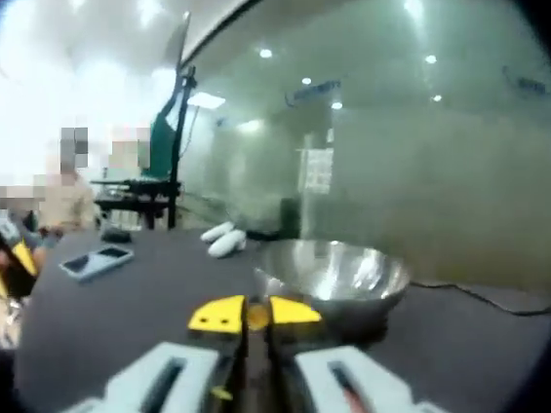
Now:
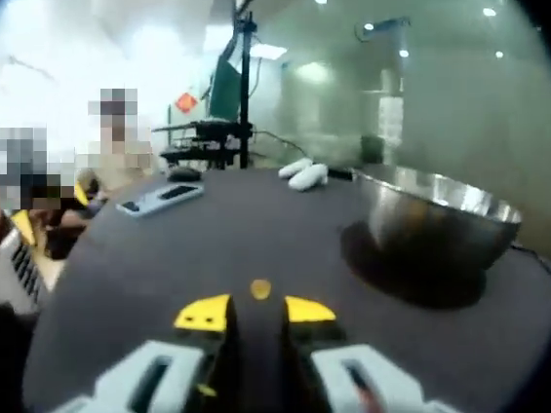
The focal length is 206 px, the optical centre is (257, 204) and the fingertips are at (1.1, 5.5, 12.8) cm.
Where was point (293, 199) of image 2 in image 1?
[213, 265]
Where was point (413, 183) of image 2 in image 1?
[311, 255]
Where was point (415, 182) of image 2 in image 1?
[313, 253]
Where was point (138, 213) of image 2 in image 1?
[79, 276]
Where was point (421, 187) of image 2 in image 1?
[318, 259]
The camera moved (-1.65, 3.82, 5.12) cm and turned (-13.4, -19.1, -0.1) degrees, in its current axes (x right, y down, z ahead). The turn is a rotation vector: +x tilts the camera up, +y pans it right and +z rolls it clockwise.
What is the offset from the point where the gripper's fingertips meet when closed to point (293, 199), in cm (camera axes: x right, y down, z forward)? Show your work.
Match in image 1: (213, 265)
Lens distortion: too large to triangulate
Estimated depth ≈ 38.1 cm
Right of the camera = (x - centre x) * depth / focal length = (293 - 257) * 38.1 / 206 = 6.7 cm
Down from the camera = (y - centre y) * depth / focal length = (199 - 204) * 38.1 / 206 = -0.9 cm
From the fingertips = (right, down, depth) - fingertips = (6.7, -0.9, 38.1) - (1.1, 5.5, 12.8) = (5.6, -6.4, 25.3) cm
If I closed now, would that point be between the fingertips? no
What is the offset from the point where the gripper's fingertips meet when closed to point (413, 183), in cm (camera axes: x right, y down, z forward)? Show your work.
Match in image 1: (311, 255)
Lens distortion: too large to triangulate
Estimated depth ≈ 21.7 cm
Right of the camera ≈ 21.0 cm
Down from the camera ≈ -2.7 cm
From the fingertips = (right, down, depth) - fingertips = (21.0, -2.7, 21.7) - (1.1, 5.5, 12.8) = (19.9, -8.2, 8.9) cm
If I closed now, would that point be between the fingertips? no
